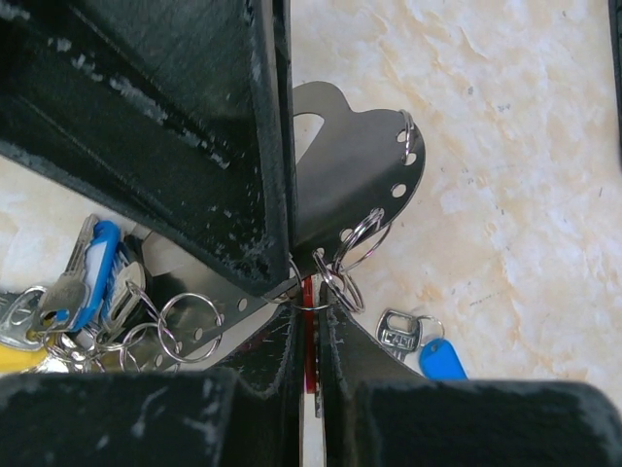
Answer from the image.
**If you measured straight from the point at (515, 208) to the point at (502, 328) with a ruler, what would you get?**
Somewhere around 7.3 cm.

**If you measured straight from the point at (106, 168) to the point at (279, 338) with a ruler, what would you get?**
Somewhere around 5.2 cm.

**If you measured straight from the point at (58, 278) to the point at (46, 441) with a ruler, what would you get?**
Somewhere around 16.8 cm.

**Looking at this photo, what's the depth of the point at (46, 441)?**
Roughly 3.1 cm from the viewpoint.

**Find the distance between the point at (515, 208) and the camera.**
The depth is 25.3 cm.

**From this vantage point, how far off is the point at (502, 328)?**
About 23.9 cm.

